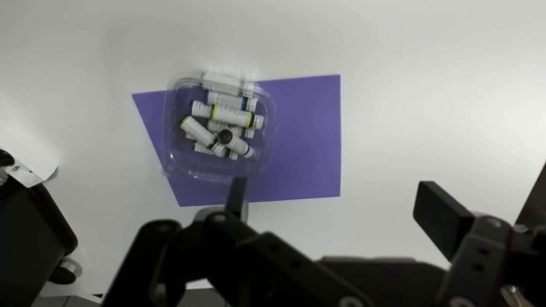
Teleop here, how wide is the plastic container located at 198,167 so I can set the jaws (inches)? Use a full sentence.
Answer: The plastic container located at 198,167 is roughly 7.2in across.
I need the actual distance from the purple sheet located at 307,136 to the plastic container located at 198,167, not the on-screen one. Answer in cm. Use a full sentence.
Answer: From the purple sheet located at 307,136 to the plastic container located at 198,167 it is 21.1cm.
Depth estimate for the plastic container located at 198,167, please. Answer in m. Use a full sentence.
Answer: Relative to the camera, the plastic container located at 198,167 sits at a depth of 0.581m.
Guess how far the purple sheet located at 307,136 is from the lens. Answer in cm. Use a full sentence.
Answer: The camera is separated from the purple sheet located at 307,136 by 53.5cm.
